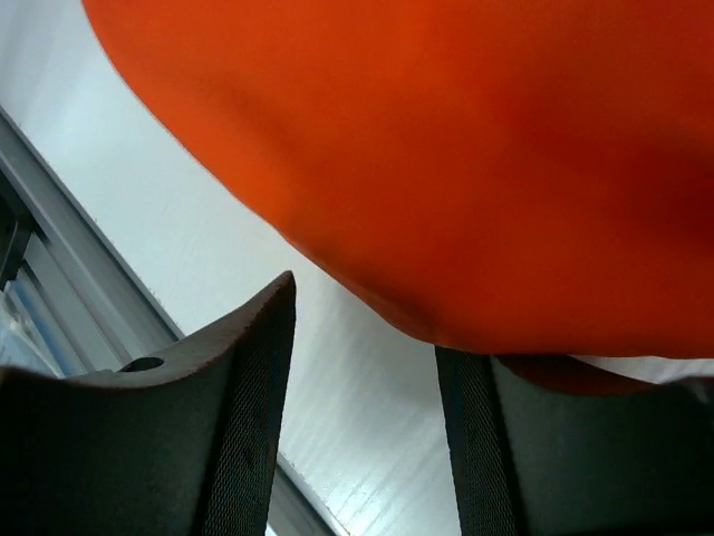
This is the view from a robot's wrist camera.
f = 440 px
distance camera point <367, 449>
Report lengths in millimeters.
177 millimeters
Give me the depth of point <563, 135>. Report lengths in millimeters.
137 millimeters
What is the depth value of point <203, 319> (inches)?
9.1 inches
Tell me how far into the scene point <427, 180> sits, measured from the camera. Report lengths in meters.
0.151 meters
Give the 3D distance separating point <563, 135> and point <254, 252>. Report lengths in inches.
5.7 inches
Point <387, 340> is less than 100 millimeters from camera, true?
no
